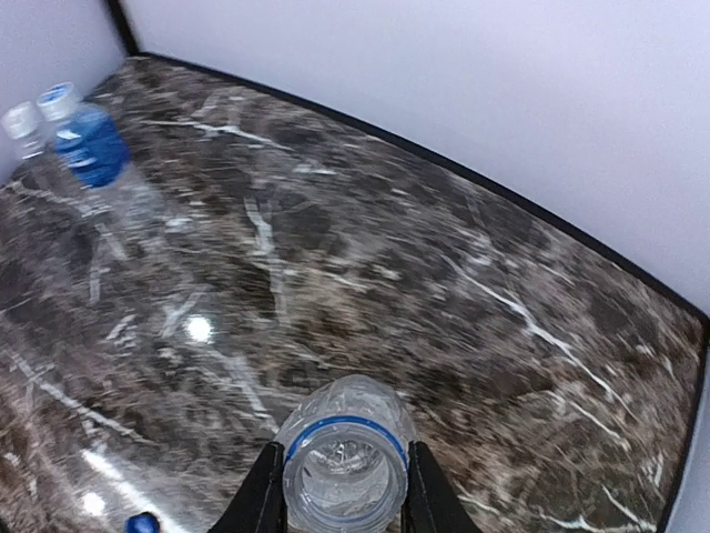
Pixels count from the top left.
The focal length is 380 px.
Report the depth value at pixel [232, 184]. Maybe 45.8 centimeters.
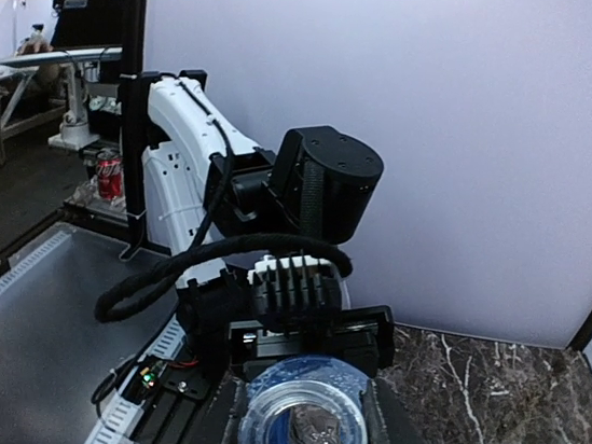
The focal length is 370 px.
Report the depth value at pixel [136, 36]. Maybe 52.8 centimeters.
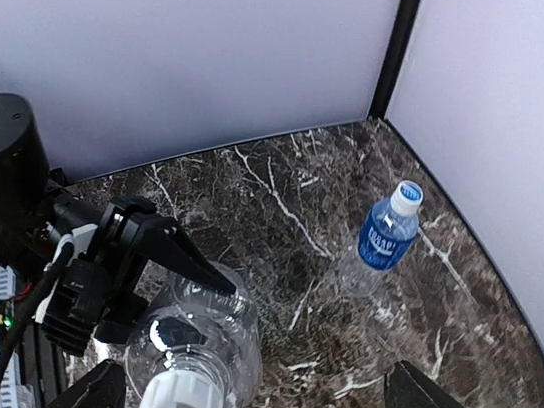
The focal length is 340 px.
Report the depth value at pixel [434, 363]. Maybe 42.1 centimeters.
